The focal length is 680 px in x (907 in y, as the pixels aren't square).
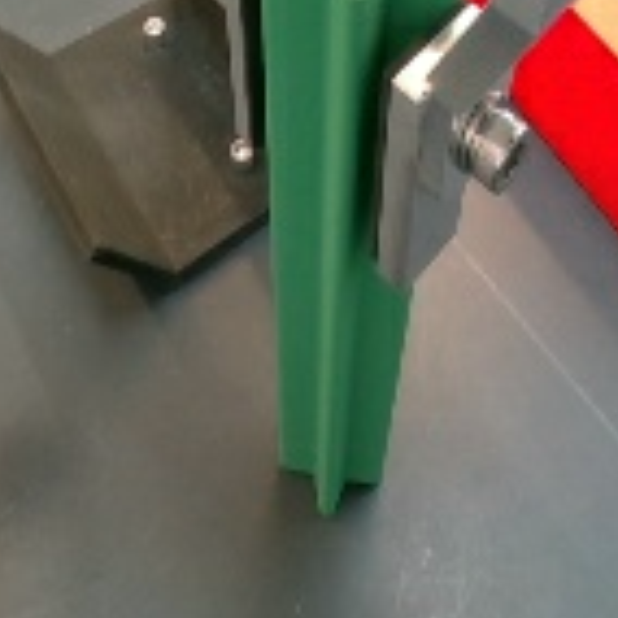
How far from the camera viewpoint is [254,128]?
15.9 centimetres

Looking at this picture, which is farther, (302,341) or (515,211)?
(515,211)

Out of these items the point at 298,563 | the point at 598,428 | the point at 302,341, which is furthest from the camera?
the point at 598,428

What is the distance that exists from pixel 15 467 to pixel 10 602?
3.5 centimetres

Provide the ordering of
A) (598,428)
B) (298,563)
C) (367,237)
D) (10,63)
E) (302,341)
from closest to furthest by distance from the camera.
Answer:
(367,237), (302,341), (298,563), (598,428), (10,63)

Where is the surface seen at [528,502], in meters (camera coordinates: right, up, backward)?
(0.074, -0.049, -0.229)

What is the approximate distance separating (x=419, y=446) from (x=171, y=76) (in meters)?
0.169

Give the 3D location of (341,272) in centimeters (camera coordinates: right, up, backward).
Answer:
(0.8, 0.7, -16.4)

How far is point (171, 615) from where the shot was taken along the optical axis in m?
0.211

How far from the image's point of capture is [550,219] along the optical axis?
0.284 metres

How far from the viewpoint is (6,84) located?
26.1cm

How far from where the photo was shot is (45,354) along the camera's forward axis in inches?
9.91

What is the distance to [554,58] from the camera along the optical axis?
0.283 m

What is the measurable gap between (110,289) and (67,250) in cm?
2.5

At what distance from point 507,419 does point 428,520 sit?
42 mm

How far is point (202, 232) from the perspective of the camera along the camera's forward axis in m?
0.270

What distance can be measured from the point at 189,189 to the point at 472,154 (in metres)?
0.182

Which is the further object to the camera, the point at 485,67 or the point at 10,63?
the point at 10,63

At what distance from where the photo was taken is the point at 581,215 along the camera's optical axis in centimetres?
28.5

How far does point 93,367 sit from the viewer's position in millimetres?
249

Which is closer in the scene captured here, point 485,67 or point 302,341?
point 485,67

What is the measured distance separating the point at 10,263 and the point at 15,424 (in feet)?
0.185

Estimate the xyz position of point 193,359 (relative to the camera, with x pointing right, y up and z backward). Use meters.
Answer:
(-0.043, -0.014, -0.252)
